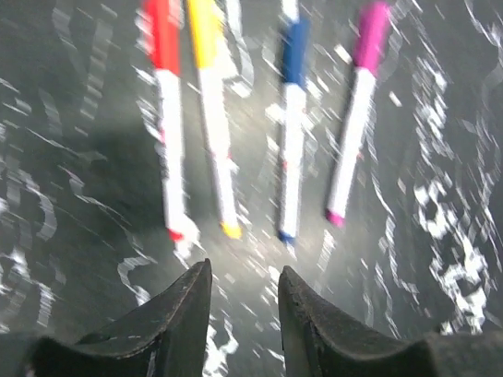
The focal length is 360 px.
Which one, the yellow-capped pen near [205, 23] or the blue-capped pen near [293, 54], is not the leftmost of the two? The blue-capped pen.
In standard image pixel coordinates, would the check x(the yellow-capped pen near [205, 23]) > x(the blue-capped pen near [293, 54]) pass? No.
